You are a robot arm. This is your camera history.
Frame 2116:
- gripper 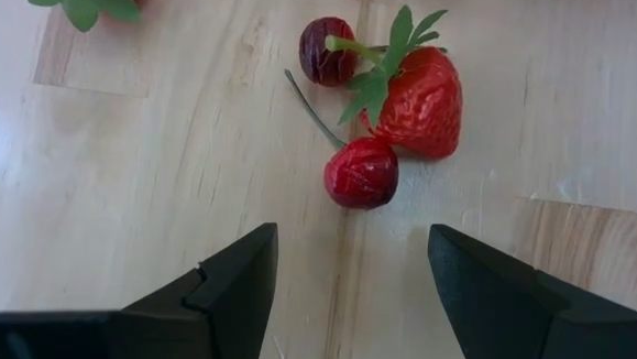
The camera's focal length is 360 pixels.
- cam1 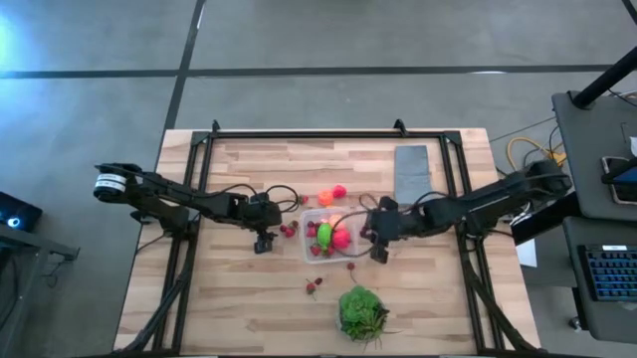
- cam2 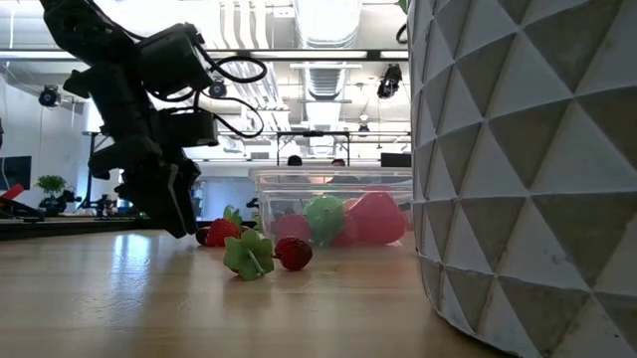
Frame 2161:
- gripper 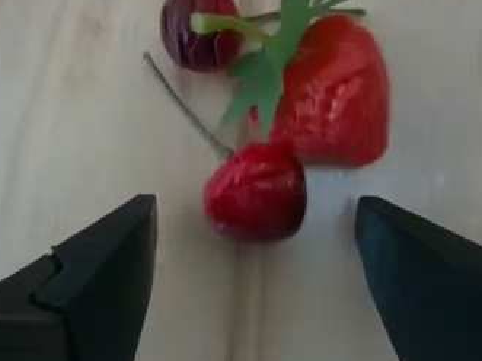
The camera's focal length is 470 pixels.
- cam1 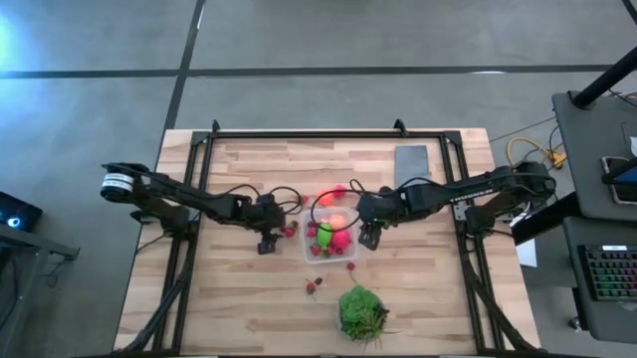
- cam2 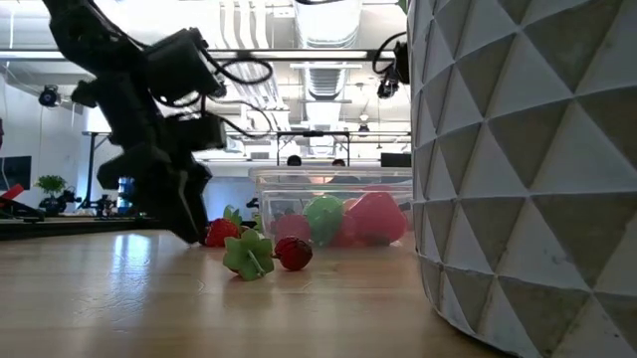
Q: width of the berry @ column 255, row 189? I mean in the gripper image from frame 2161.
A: Around 2.2 cm
